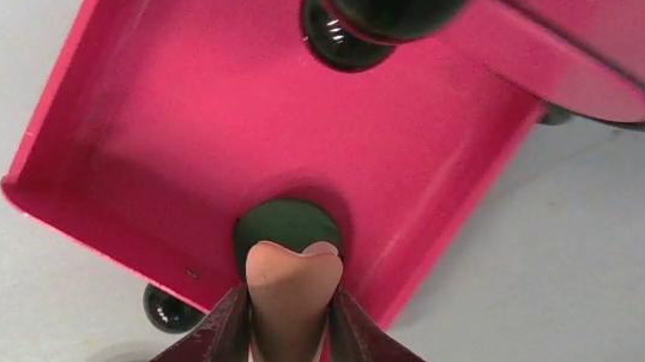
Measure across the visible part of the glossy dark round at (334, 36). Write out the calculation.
Real span ~ 2.6 cm
Edge pixels: (299, 10), (373, 66)
Span in pixels = sqrt((373 - 299)**2 + (66 - 10)**2) = 93 px
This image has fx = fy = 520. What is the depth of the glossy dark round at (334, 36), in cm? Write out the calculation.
Distance = focal length * real span / span in pixels = 520 * 2.6 / 93 = 14.5 cm
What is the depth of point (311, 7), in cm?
14.1
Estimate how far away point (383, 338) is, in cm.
10.2
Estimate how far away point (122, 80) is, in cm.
22.9
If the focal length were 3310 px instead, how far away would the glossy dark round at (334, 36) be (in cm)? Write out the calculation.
Distance = focal length * real span / span in pixels = 3310 * 2.6 / 93 = 92.5 cm
